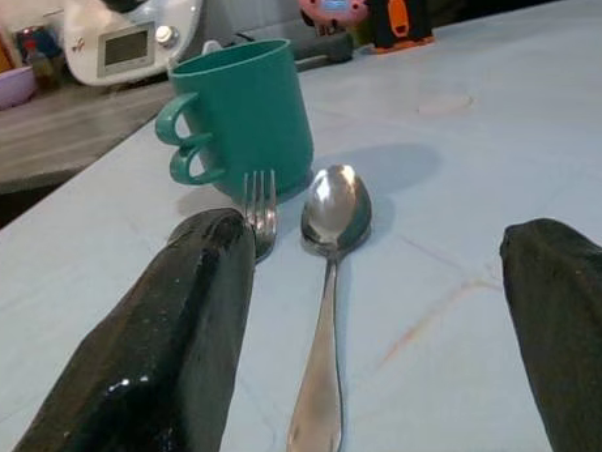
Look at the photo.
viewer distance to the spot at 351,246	27.6 centimeters.
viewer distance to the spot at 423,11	65.4 centimeters.
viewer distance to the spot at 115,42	94.1 centimeters.
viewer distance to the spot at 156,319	6.7 centimeters.
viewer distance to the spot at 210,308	7.4 centimeters.
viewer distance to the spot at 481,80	47.4 centimeters.
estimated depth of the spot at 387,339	21.1 centimeters.
